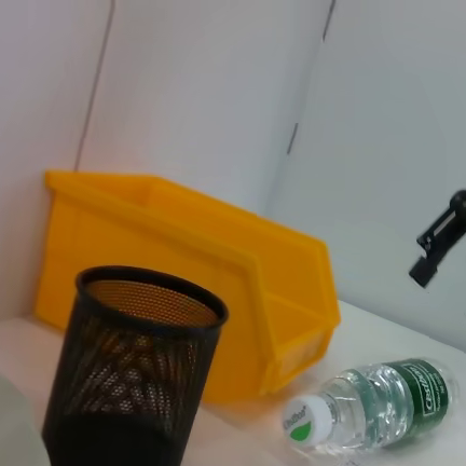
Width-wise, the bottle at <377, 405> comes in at 0.06 m.
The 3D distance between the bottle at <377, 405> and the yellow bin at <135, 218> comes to 0.22 m.
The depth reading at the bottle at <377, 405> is 0.47 m.
